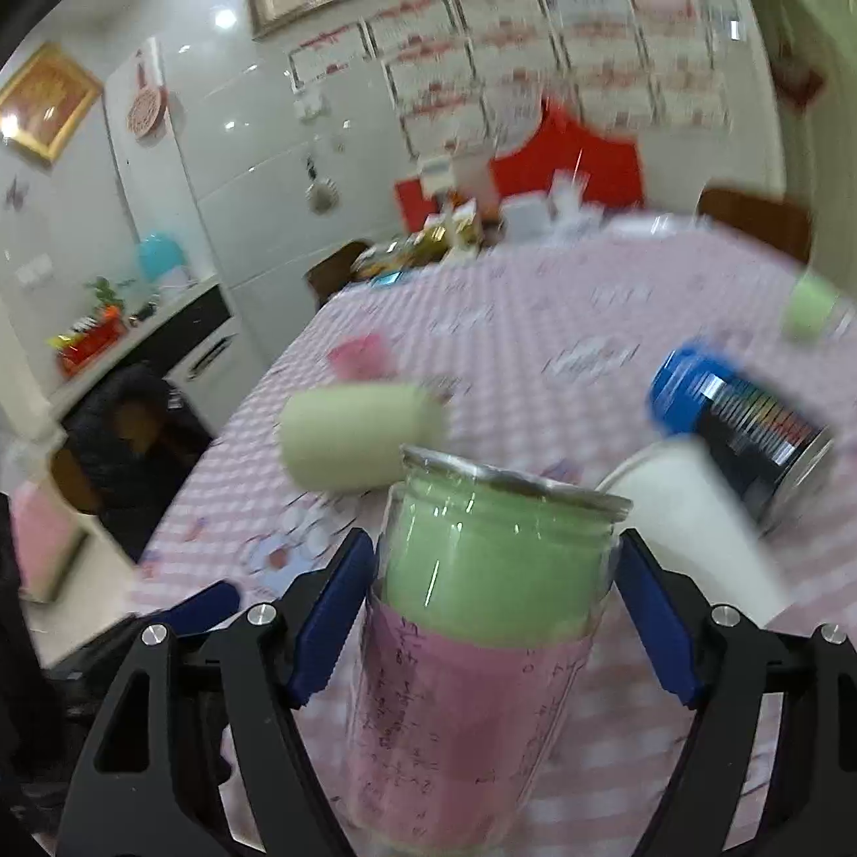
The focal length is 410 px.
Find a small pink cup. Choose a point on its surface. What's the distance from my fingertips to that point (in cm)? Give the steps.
Where the fingertips would meet: at (493, 543), depth: about 12.9 cm
Small pink cup: at (363, 358), depth: about 34.3 cm
Forward = object depth - fingertip depth = 34.3 - 12.9 = 21.4 cm
Right of the fingertips: about -11.3 cm
Down from the fingertips: about -10.0 cm
Total distance = sqrt(forward^2 + right^2 + down^2) = sqrt(21.4^2 + (-11.3)^2 + (-10.0)^2) = 26.2 cm
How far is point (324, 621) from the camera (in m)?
0.08
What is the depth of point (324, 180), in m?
1.08
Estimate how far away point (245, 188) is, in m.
1.05
